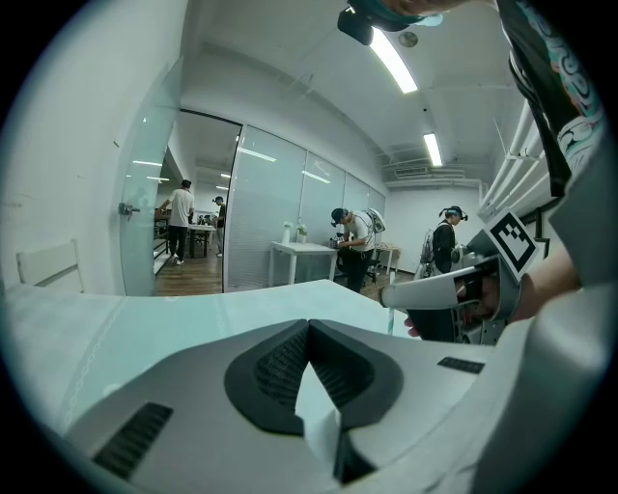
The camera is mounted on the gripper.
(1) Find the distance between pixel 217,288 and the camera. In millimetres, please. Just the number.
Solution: 1767
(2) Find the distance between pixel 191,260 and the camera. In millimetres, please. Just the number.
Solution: 2580
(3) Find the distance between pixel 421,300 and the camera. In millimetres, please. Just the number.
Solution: 120
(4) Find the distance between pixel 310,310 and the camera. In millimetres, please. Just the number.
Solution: 387
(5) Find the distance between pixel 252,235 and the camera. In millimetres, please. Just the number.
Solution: 1851
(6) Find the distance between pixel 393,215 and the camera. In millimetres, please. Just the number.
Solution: 4091
